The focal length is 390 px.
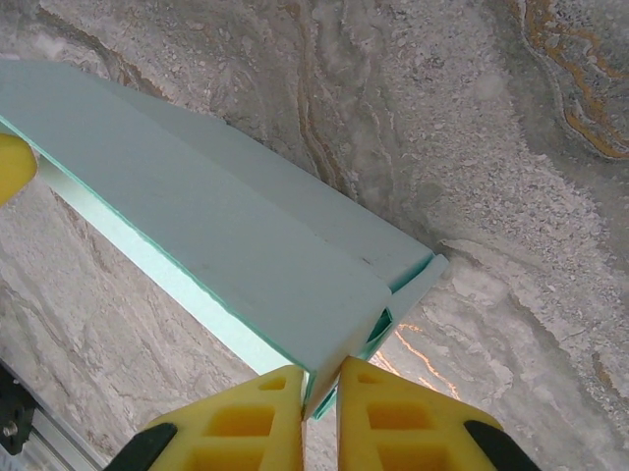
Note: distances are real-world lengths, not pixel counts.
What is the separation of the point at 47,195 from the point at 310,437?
0.956ft

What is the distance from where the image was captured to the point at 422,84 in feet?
0.609

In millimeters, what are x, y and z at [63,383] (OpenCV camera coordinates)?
(-230, 134, 346)

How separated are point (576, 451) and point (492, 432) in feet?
0.523

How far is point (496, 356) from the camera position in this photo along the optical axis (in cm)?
18.3

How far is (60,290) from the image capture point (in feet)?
1.093

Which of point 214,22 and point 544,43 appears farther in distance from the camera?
point 214,22

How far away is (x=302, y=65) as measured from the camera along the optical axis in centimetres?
21.2

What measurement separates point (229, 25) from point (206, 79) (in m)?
0.035

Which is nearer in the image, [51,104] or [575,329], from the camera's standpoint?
[51,104]

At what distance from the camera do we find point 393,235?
0.178 m

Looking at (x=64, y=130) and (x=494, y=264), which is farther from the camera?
(x=494, y=264)

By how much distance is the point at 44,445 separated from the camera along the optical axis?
376 mm

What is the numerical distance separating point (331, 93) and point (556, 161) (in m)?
0.113

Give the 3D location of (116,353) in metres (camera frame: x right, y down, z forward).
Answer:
(-0.162, 0.096, 0.309)

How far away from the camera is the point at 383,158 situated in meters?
0.198

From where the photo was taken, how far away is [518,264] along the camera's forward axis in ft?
0.576

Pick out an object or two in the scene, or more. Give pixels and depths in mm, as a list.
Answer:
- box (198,217): 113 mm
